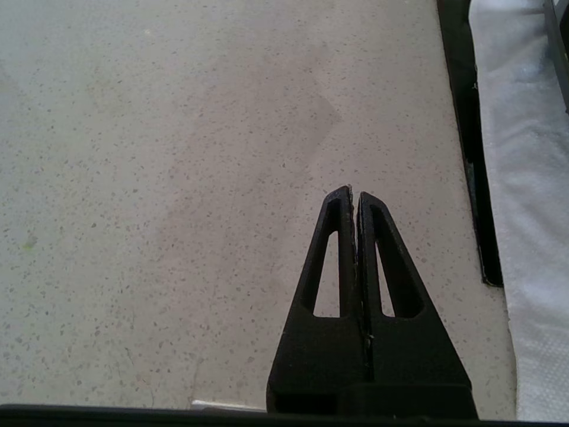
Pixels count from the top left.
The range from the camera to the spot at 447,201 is 324 mm.
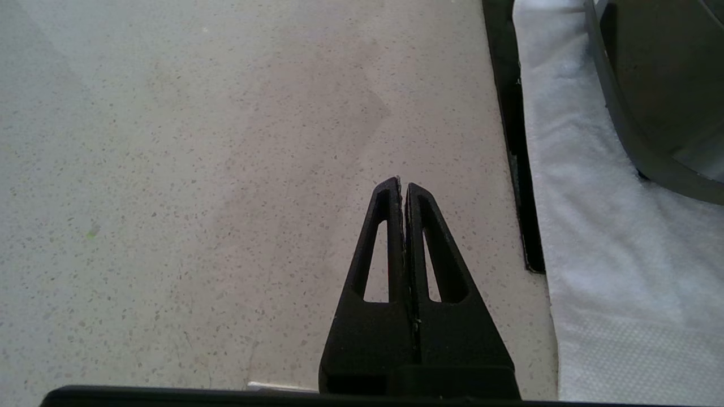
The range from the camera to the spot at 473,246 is 306 mm.
